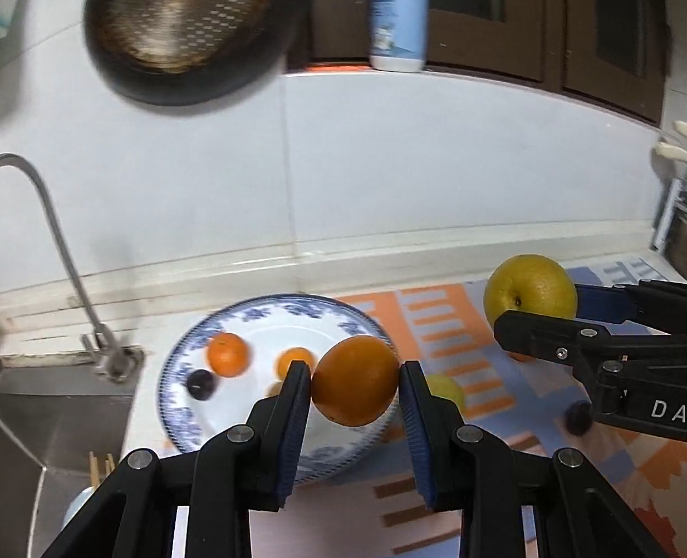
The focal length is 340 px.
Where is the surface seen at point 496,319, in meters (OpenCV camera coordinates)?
(0.070, 0.018, 0.145)

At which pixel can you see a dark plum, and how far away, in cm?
(577, 418), 22.2 cm

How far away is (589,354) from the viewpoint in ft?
0.325

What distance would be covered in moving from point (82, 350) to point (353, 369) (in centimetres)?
39.0

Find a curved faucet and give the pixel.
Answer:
(52, 218)

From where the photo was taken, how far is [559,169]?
0.392m

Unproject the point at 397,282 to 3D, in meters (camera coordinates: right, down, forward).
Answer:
(0.066, 0.004, 0.417)

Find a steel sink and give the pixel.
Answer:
[24, 434]

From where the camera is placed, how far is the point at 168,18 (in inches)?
7.62

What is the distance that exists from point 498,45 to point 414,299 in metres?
0.365

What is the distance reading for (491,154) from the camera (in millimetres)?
365

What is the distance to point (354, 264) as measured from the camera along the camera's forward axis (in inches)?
15.65

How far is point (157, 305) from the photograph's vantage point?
37.3cm

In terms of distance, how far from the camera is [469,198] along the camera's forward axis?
15.52 inches

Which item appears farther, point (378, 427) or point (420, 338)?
point (420, 338)

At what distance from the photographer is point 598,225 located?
45.7 centimetres

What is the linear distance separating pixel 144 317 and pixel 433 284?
36.5cm

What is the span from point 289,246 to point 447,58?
1.020ft

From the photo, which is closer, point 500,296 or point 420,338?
point 500,296

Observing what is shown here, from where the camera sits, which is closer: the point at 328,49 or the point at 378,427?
the point at 378,427
